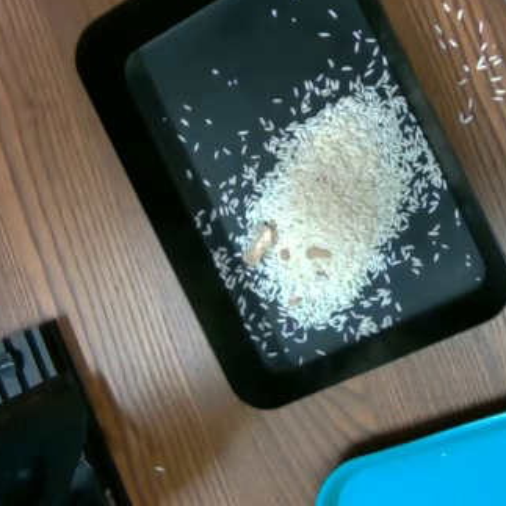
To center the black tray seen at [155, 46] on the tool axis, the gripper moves 121 mm to the left and 30 mm up.
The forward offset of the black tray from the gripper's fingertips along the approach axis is 300 mm.
